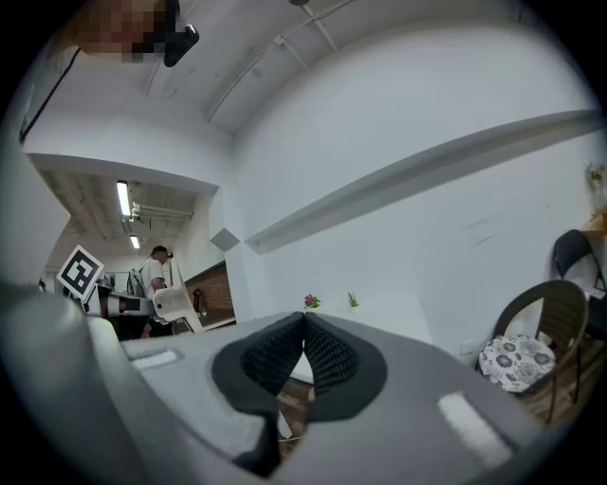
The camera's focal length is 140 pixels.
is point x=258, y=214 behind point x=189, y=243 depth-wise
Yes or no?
No.
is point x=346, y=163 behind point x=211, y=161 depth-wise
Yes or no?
No.
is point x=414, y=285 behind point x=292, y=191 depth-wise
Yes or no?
No.
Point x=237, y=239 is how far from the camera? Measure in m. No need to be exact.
1.3
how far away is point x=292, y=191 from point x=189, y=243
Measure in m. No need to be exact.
3.2
